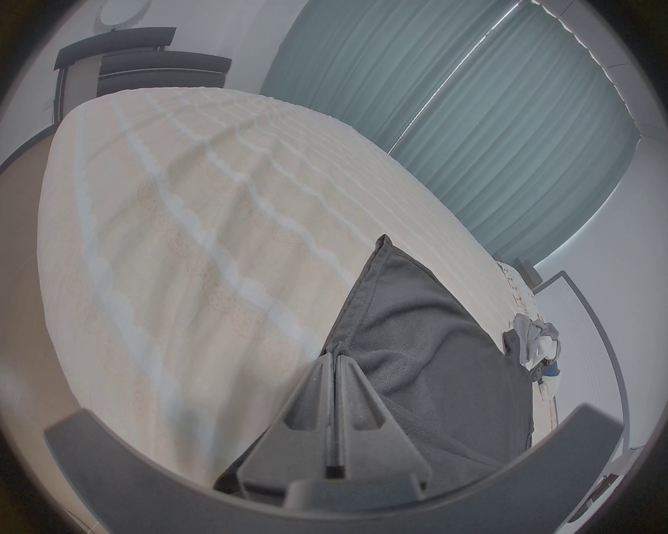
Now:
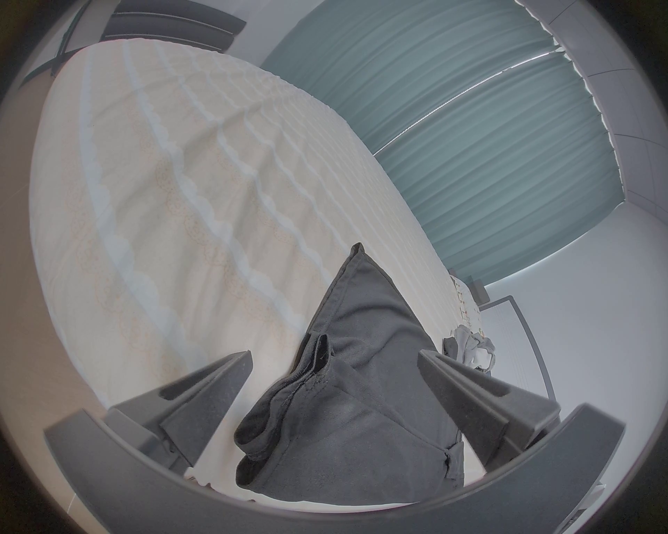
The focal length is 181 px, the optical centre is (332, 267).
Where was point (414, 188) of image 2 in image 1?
[437, 178]
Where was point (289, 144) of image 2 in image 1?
[288, 150]
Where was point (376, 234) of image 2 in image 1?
[404, 225]
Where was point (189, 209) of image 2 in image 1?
[173, 222]
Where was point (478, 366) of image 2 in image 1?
[544, 358]
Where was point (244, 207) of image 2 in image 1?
[235, 212]
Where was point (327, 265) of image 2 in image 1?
[346, 264]
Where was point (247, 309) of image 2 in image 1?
[235, 325]
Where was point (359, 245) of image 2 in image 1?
[384, 237]
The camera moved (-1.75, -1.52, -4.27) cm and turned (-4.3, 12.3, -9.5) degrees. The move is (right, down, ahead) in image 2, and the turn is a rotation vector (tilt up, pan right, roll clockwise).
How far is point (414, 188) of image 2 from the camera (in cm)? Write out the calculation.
In image 1: (437, 178)
Lens distortion: too large to triangulate
Estimated depth ≈ 141.5 cm
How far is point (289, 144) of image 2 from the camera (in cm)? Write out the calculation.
In image 1: (288, 150)
Lens distortion: too large to triangulate
Estimated depth ≈ 28.6 cm
